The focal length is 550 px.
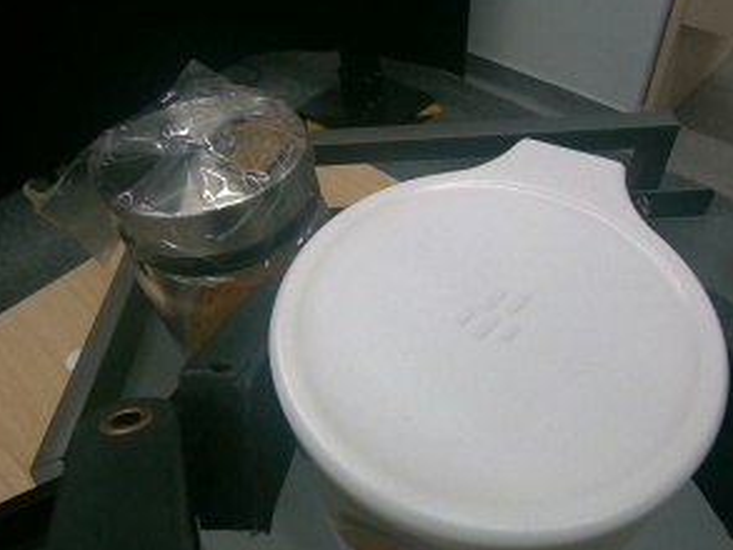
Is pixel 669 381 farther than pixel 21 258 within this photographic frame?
No

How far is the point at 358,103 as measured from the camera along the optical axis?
157.5 centimetres

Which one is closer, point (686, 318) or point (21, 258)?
point (686, 318)

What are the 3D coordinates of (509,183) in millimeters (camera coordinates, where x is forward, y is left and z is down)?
(95, -25, -16)

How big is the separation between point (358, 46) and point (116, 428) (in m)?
1.535

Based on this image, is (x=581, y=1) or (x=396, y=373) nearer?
(x=396, y=373)

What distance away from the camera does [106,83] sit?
4.851ft

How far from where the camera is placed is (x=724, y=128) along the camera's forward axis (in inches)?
59.01

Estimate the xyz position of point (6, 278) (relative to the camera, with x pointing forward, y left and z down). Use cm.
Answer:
(134.6, 82.3, 0.8)

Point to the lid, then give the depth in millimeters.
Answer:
(499, 348), 73 millimeters

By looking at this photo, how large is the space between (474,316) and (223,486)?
0.137ft

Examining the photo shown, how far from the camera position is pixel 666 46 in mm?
1252

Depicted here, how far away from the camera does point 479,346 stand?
0.242ft

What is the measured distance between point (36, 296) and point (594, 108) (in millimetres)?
1482

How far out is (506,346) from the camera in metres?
0.073

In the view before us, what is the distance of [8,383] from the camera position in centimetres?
41.6

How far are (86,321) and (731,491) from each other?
1.506 ft

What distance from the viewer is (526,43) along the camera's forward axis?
5.184 ft
